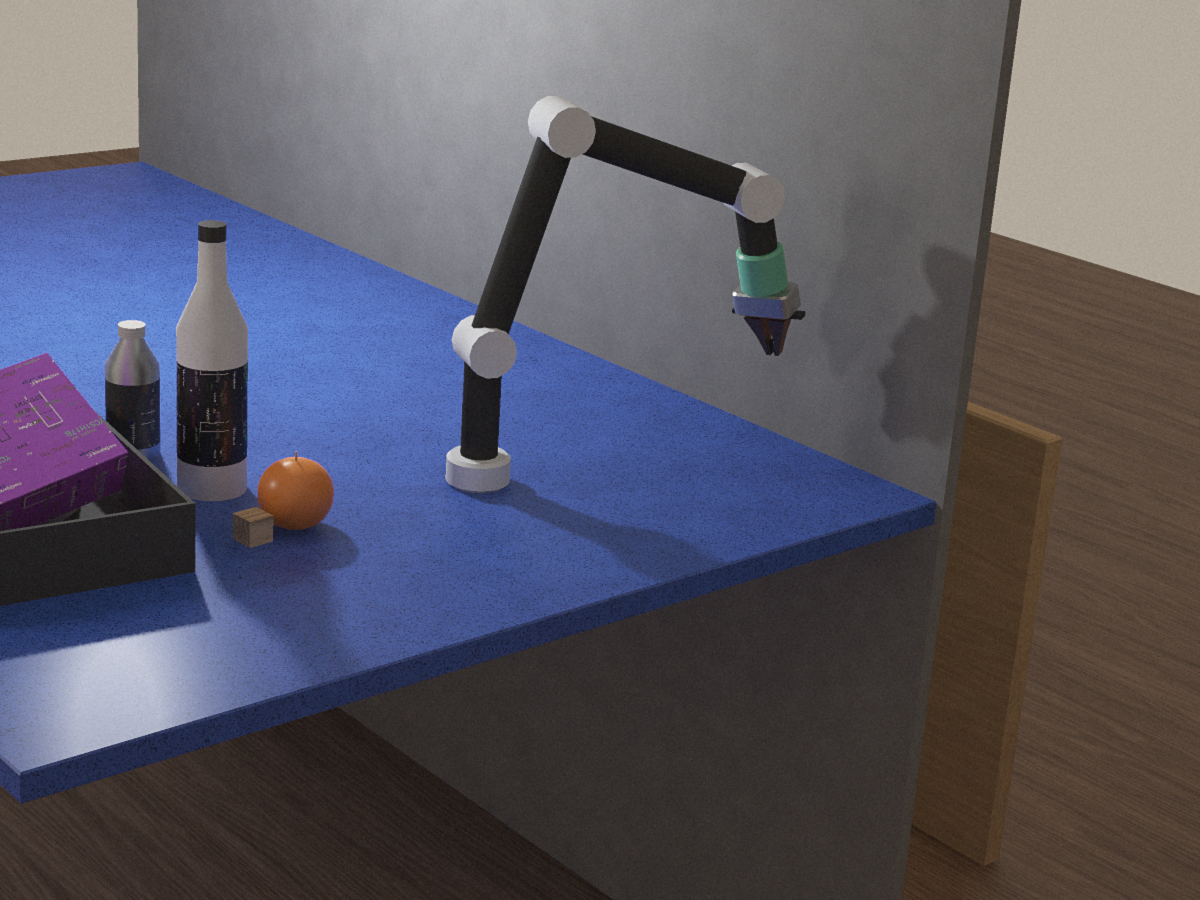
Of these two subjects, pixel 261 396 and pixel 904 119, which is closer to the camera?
pixel 904 119

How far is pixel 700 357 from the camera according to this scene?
2.719 m

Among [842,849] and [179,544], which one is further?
[842,849]

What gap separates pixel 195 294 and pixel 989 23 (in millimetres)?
895

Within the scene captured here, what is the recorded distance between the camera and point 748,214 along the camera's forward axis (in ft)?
7.808

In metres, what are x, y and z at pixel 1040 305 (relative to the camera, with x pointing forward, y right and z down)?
(6.166, 1.280, -0.420)

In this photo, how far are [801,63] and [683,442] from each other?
474mm

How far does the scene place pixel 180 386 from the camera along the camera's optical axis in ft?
7.482

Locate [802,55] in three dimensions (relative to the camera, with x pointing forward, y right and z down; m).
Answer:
(2.487, 0.237, -0.462)

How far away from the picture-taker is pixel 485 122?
2.972 m

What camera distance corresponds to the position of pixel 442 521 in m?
2.301

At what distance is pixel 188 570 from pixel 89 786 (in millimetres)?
1270

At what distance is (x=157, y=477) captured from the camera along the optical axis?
2178 mm

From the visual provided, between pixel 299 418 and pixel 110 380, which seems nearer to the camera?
pixel 110 380

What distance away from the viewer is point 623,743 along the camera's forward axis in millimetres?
2990

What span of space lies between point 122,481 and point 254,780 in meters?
1.233

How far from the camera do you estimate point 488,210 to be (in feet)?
9.856

